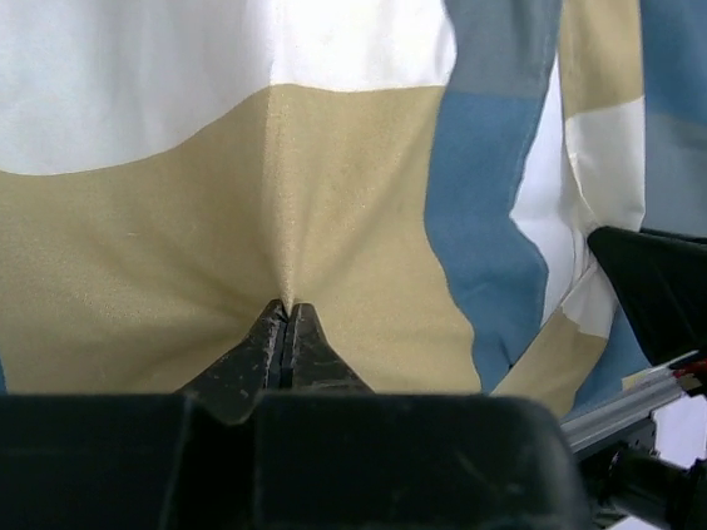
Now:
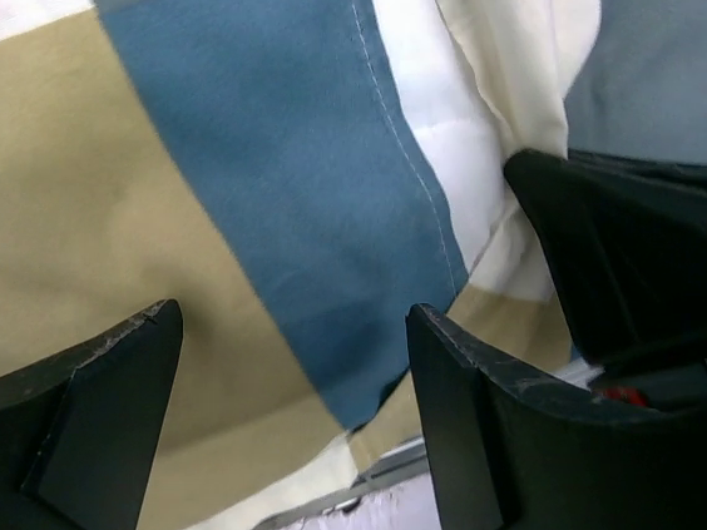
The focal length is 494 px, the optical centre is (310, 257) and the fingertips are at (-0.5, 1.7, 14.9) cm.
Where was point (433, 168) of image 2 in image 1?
[536, 245]
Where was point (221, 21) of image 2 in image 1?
[480, 122]
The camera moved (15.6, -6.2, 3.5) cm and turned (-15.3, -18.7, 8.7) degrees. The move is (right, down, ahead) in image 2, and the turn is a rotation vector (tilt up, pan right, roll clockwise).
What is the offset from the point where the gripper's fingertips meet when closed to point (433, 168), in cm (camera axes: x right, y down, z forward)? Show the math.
In image 1: (536, 245)
Lens distortion: small
Without the rotation = (536, 245) rotated by (15.3, 18.7, -8.7) degrees = (782, 25)
Parallax in x = 782 - 433 = 349 px
Pixels from centre = 782 - 310 = 472 px
Depth = (focal length * move right - pixels from centre * move ahead) / parallax = (494 * 15.6 - 472 * 3.5) / 349 = (7706.4 - 1652) / 349 = 6054.4 / 349 = 17.3 cm
Right of the camera = (x - centre x) * depth / focal length = (433 - 310) * 17.3 / 494 = 4.3 cm
Down from the camera = (y - centre y) * depth / focal length = (168 - 257) * 17.3 / 494 = -3.1 cm
Offset = (right, down, depth) - fingertips = (4.3, -3.1, 17.3) - (-0.5, 1.7, 14.9) = (4.8, -4.8, 2.4) cm
Is that point where the fingertips would close? no
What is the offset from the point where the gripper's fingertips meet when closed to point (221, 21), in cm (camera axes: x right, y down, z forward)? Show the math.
In image 1: (480, 122)
Lens distortion: small
Without the rotation = (480, 122) rotated by (15.3, 18.7, -8.7) degrees = (691, -133)
Parallax in x = 691 - 221 = 470 px
Pixels from centre = 691 - 310 = 381 px
Depth = (focal length * move right - pixels from centre * move ahead) / parallax = (494 * 15.6 - 381 * 3.5) / 470 = (7706.4 - 1333.5) / 470 = 6372.9 / 470 = 13.6 cm
Right of the camera = (x - centre x) * depth / focal length = (221 - 310) * 13.6 / 494 = -2.5 cm
Down from the camera = (y - centre y) * depth / focal length = (21 - 257) * 13.6 / 494 = -6.5 cm
Offset = (right, down, depth) - fingertips = (-2.5, -6.5, 13.6) - (-0.5, 1.7, 14.9) = (-2.0, -8.2, -1.3) cm
Is that point where the fingertips would close? no
